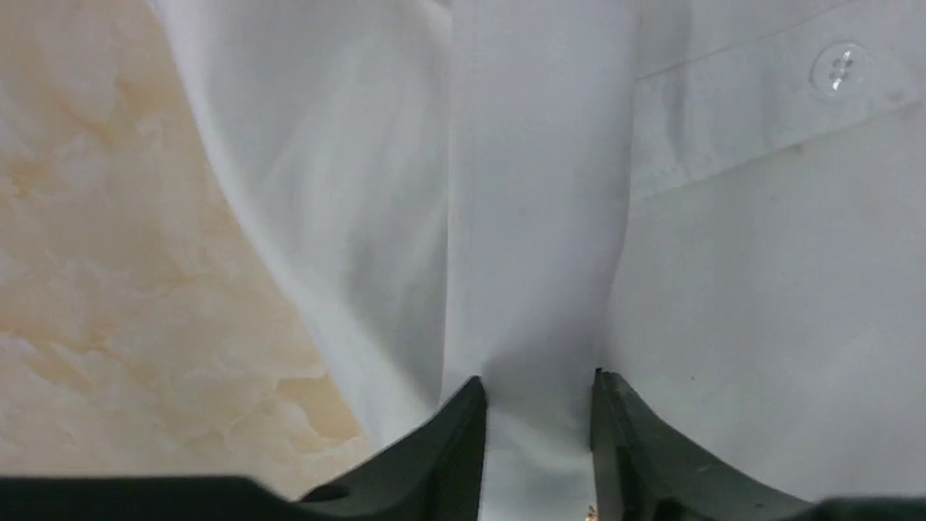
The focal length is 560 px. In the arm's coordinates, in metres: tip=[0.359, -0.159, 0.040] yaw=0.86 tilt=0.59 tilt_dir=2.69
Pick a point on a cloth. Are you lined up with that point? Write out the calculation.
Cloth: at (838, 311)
Going straight down, the gripper lands at: (548, 378)
Error right in the image ≈ 0.077 m
Error up in the image ≈ 0.018 m
Image right, in the arm's axes = (cos(yaw), sin(yaw)) = (cos(0.86), sin(0.86)) = (0.652, 0.758)
Image up, in the arm's axes = (-sin(yaw), cos(yaw)) = (-0.758, 0.652)
Move = error right · image right + error up · image up = 0.077 · (0.652, 0.758) + 0.018 · (-0.758, 0.652) = (0.037, 0.070) m
Goal = tip + move = (0.359, -0.159) + (0.037, 0.070) = (0.396, -0.089) m
Length of the move = √(0.037² + 0.070²) = 0.079 m
Lined up (within 0.02 m)? 0.079 ≥ 0.02, so no
